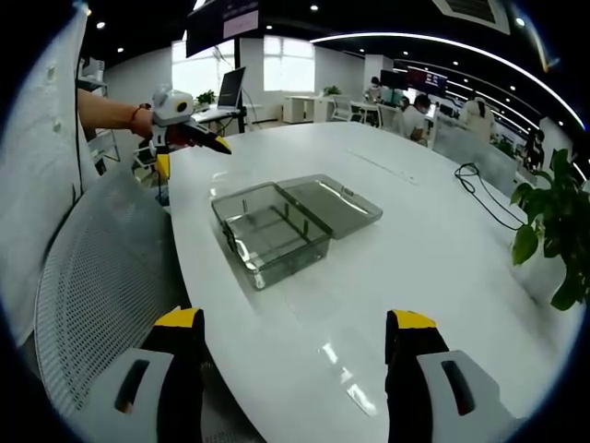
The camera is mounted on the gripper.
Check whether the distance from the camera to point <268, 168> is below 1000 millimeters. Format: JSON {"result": true}
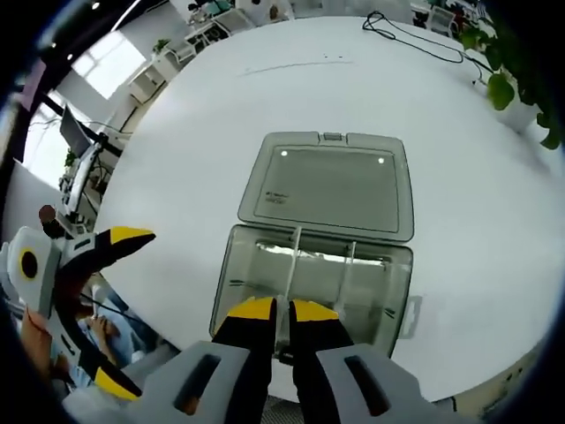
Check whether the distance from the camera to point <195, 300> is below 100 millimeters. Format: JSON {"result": false}
